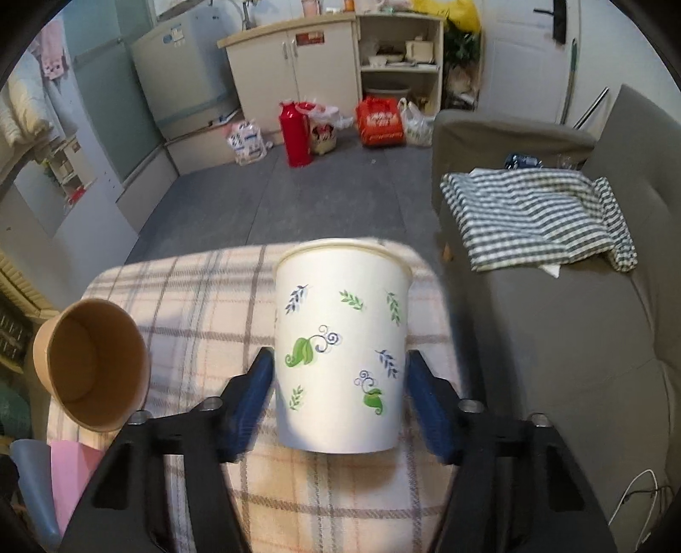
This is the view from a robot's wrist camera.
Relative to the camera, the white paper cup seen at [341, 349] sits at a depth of 9.1 centimeters.
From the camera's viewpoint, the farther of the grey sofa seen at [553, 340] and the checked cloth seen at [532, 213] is the checked cloth.
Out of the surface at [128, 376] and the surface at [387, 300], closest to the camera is the surface at [387, 300].
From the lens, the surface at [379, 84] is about 124.4 centimeters away.
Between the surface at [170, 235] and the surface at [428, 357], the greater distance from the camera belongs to the surface at [170, 235].
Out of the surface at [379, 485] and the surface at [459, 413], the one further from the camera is the surface at [379, 485].
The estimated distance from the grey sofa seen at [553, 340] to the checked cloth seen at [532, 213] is 28.3 centimeters.
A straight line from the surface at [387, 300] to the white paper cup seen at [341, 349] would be 2.7 centimeters long.
